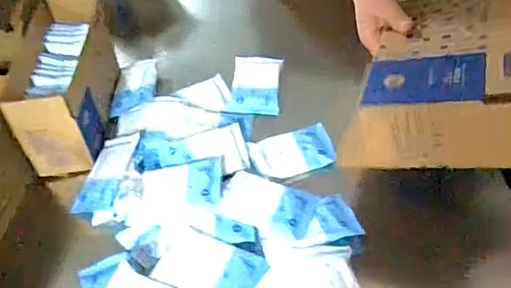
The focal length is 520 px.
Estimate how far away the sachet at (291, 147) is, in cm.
81.7
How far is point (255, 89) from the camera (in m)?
0.905
